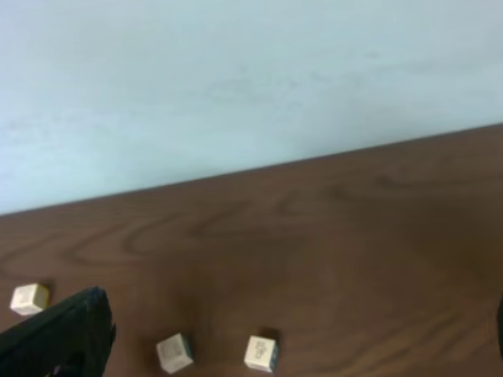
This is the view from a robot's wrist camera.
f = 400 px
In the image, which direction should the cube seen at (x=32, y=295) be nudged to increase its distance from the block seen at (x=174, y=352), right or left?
Left
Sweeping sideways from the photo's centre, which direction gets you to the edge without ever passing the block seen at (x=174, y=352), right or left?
Right
